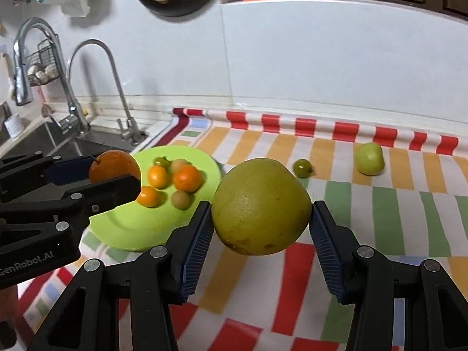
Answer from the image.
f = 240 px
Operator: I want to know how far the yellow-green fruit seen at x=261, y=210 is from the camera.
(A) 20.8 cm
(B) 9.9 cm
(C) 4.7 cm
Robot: B
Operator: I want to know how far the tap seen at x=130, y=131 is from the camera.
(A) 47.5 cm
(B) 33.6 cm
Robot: A
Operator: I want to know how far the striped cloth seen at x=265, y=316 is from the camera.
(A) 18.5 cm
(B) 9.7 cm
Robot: A
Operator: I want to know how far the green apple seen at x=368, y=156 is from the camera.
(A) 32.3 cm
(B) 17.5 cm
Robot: A
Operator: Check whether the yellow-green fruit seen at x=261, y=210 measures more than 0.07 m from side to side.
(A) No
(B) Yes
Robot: A
